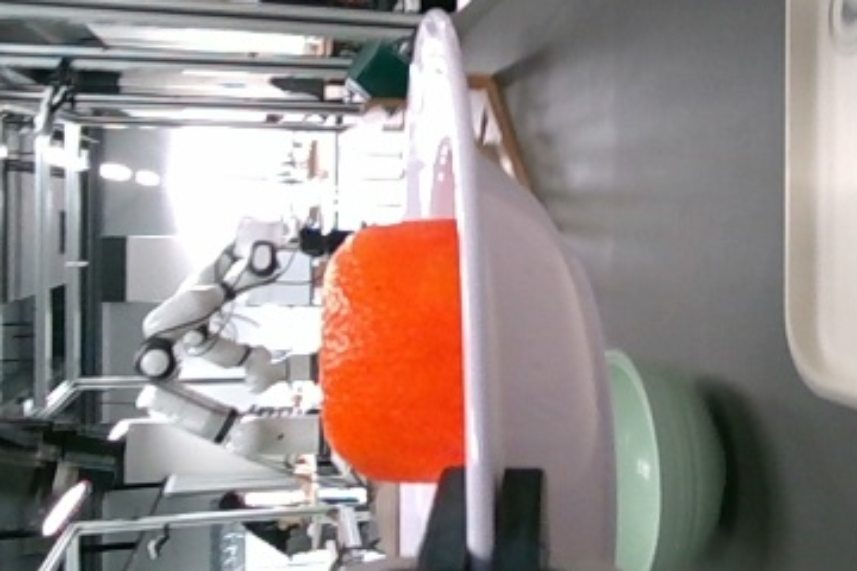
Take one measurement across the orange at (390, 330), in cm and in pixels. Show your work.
Actual span ≈ 5.5 cm
Endpoints: (388, 225), (394, 482)
Apparent span = √((394 − 388)² + (482 − 225)²) = 257 px
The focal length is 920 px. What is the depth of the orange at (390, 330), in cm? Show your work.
Distance from the camera = focal length × actual span ÷ apparent span = 920 × 5.5 ÷ 257 = 19.7 cm
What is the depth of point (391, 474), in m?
0.194
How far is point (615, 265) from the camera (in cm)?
71.3
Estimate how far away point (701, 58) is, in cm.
56.8
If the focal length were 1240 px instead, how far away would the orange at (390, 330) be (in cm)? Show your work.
Distance from the camera = focal length × actual span ÷ apparent span = 1240 × 5.5 ÷ 257 = 26.5 cm
